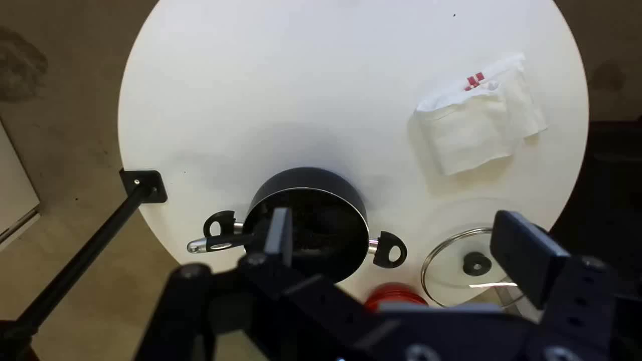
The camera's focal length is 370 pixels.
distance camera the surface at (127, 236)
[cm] The surface at (127, 236) appears at a camera distance of 168.2 centimeters.
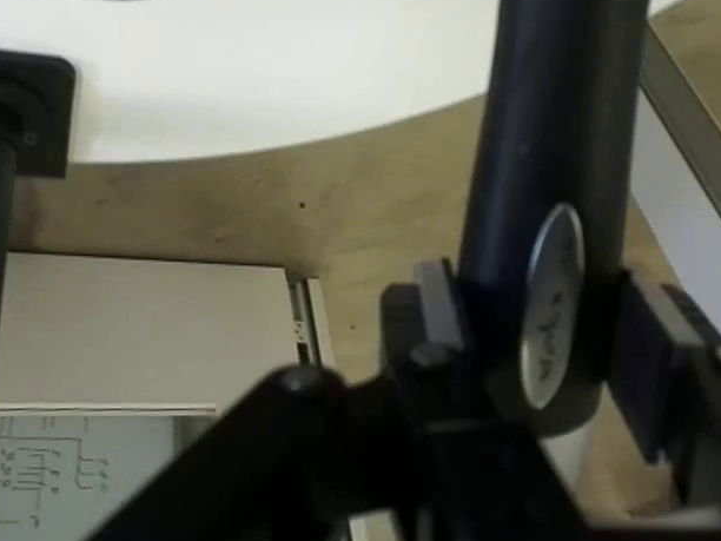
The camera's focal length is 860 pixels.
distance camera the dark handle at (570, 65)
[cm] The dark handle at (570, 65) appears at a camera distance of 14.0 centimeters.
